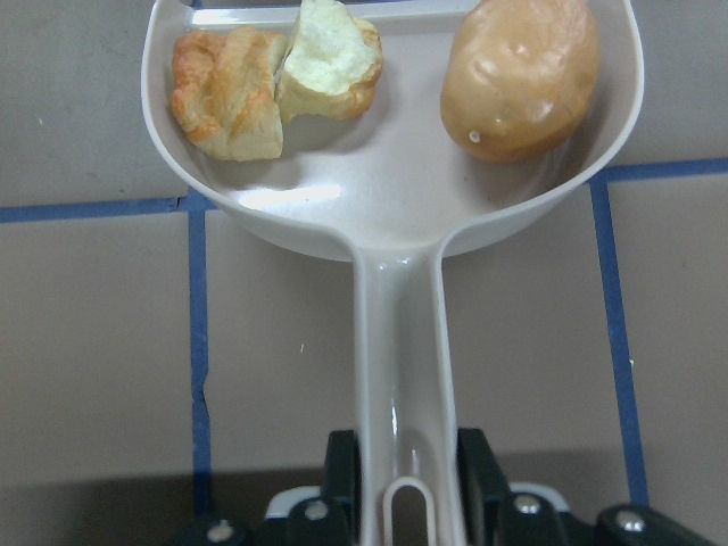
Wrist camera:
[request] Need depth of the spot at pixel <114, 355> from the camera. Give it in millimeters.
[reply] 334
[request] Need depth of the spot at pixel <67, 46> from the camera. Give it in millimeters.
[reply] 381
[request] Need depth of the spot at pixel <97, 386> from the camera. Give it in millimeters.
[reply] 330
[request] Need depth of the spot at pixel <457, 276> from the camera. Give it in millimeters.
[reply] 341
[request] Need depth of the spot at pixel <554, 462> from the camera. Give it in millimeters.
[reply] 313
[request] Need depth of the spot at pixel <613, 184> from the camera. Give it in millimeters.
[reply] 349
